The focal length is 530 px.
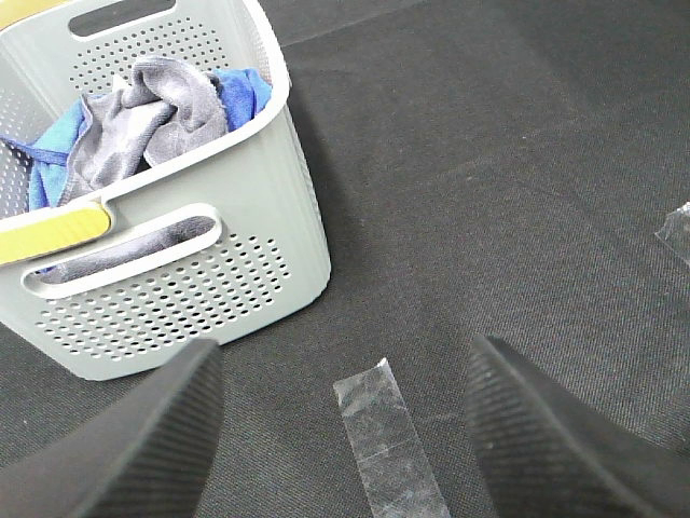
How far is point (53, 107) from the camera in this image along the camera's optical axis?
1.930 ft

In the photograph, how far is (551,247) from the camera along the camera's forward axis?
1.438ft

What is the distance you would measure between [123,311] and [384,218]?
9.33 inches

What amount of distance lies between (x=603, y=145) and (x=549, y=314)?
7.72 inches

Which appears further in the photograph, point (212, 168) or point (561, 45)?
point (561, 45)

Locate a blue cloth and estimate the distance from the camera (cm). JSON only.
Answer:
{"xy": [243, 92], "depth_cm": 51.7}

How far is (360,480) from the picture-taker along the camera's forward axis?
0.352 meters

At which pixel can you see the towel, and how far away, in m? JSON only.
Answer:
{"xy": [136, 118], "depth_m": 0.478}

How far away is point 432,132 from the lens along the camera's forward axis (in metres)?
0.559

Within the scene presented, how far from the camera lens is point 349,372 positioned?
1.320 ft

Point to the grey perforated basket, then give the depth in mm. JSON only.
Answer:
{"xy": [275, 205], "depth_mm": 350}

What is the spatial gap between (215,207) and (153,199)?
0.038 metres

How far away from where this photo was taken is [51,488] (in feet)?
0.210

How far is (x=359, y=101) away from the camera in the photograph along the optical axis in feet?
2.026

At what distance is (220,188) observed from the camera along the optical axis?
0.318m

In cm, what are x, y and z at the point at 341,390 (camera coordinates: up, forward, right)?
(-11.4, 39.5, -0.1)

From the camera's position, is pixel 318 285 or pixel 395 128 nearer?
pixel 318 285

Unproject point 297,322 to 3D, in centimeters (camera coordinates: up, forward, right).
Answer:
(-7.2, 44.0, -3.8)

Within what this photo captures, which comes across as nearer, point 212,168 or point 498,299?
point 212,168

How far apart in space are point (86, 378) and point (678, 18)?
70.2 centimetres
